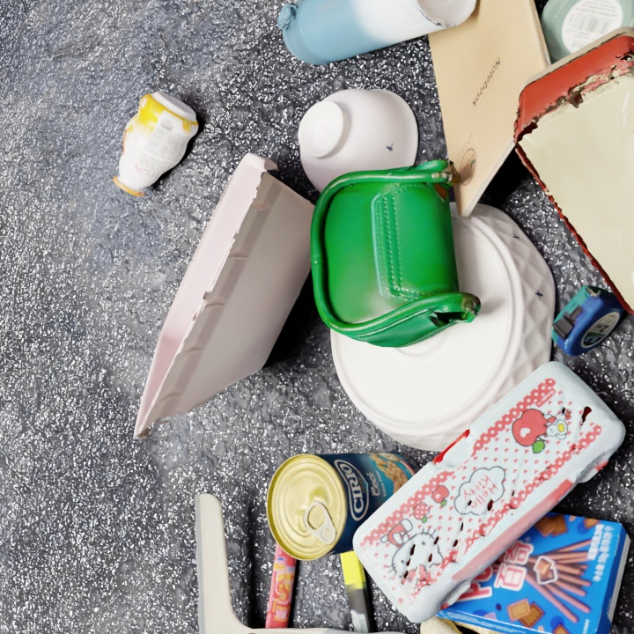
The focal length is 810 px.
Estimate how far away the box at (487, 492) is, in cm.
56.3
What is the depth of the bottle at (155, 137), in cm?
85.8
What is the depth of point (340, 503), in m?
0.588
